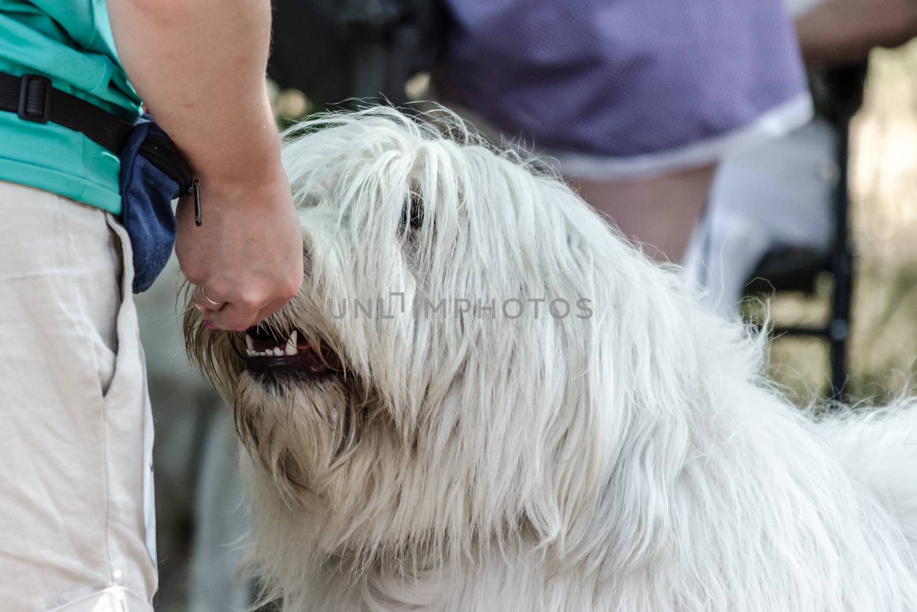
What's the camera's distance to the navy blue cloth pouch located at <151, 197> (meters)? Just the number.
1.18

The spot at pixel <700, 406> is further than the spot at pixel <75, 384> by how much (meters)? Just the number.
0.29

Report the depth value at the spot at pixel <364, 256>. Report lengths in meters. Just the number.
1.36

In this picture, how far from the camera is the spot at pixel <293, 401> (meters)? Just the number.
1.33

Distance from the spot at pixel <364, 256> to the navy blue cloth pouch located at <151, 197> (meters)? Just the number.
0.24

